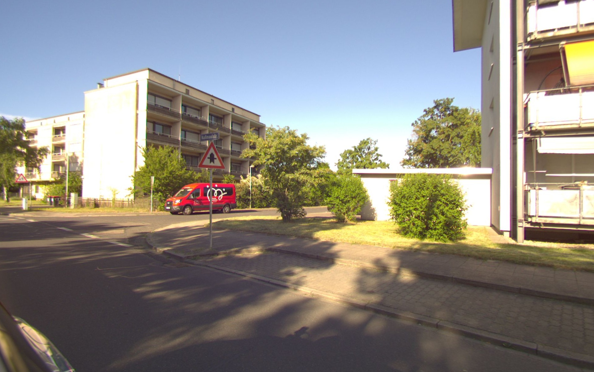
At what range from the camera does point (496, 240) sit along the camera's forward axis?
10.7 metres

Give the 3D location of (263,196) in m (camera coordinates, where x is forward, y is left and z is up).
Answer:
(36.14, 3.84, -1.21)

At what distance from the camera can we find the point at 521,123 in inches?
446

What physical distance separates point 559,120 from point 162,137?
3098cm

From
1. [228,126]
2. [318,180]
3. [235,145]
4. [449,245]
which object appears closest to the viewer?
[449,245]

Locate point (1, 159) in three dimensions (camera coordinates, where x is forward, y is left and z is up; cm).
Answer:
(3520, 3342, 290)

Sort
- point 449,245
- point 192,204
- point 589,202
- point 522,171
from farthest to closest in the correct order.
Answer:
point 192,204
point 522,171
point 589,202
point 449,245

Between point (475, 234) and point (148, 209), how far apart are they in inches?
914

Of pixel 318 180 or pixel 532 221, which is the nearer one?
pixel 532 221

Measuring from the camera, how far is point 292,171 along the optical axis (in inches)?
576

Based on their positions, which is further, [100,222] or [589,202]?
[100,222]

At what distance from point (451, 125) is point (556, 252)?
4184 cm

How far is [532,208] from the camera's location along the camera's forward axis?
967 centimetres

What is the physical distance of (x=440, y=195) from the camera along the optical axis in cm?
935

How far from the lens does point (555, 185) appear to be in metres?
11.3

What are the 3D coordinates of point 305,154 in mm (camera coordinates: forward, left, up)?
(13674, -370, 1325)

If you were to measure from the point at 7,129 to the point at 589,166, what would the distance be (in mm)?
55491

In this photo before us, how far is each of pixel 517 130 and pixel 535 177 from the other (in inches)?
71.9

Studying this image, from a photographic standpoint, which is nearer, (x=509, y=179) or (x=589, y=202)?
(x=589, y=202)

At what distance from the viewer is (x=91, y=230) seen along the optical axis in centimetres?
1383

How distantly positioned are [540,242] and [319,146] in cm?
898

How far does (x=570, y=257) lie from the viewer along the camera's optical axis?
22.9 feet

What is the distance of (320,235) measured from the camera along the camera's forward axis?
405 inches
